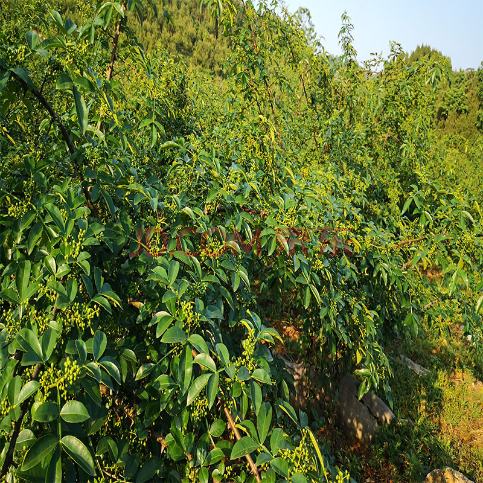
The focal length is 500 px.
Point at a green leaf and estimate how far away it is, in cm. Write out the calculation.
Pixel: (185, 369)
Edges: (183, 393), (188, 345)
Apparent span = √((188 - 183)² + (393 - 345)²) = 48 px
True span ≈ 6.9 cm
Depth = focal length · true span / apparent span = 500 · 6.9 / 48 = 71.9 cm
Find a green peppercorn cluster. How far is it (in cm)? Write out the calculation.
Pixel: (247, 352)
Edges: (245, 366), (252, 329)
Apparent span = √((252 - 245)² + (366 - 329)²) = 38 px
True span ≈ 5.6 cm
Depth = focal length · true span / apparent span = 500 · 5.6 / 38 = 73.7 cm
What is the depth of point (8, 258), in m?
0.804
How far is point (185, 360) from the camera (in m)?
0.711
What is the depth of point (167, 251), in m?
0.844
